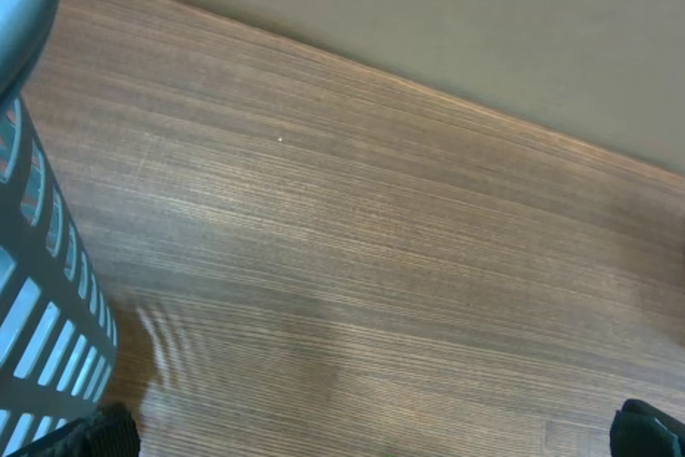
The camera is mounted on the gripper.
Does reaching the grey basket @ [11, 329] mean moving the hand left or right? left
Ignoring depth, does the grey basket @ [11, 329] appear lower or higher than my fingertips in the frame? higher
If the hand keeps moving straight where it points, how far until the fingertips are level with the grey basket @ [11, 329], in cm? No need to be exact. 6
